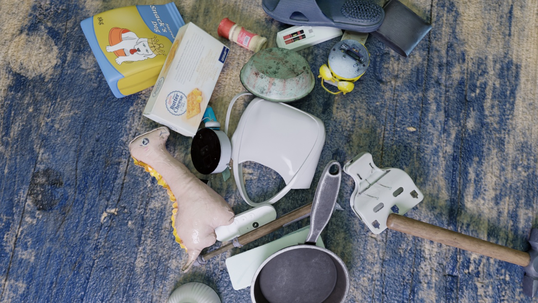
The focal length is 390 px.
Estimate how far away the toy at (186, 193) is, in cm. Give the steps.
Edge pixels: (156, 127), (209, 246)
True span across the view ≈ 25.6 cm
Span in the image = √((209 − 156)² + (246 − 127)²) = 130 px
Distance = focal length × true span ÷ span in the image = 390 × 25.6 ÷ 130 = 76.8 cm
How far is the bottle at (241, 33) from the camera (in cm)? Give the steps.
Edge pixels: (219, 24), (264, 48)
True span across the view ≈ 11.2 cm
Span in the image = √((264 − 219)² + (48 − 24)²) = 51 px
Distance = focal length × true span ÷ span in the image = 390 × 11.2 ÷ 51 = 85.6 cm
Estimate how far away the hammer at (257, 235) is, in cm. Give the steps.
Edge pixels: (194, 261), (311, 208)
True span across the view ≈ 25.1 cm
Span in the image = √((311 − 194)² + (261 − 208)²) = 128 px
Distance = focal length × true span ÷ span in the image = 390 × 25.1 ÷ 128 = 76.5 cm
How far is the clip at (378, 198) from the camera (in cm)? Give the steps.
Edge pixels: (355, 156), (402, 215)
True span across the view ≈ 15.1 cm
Span in the image = √((402 − 355)² + (215 − 156)²) = 75 px
Distance = focal length × true span ÷ span in the image = 390 × 15.1 ÷ 75 = 78.5 cm
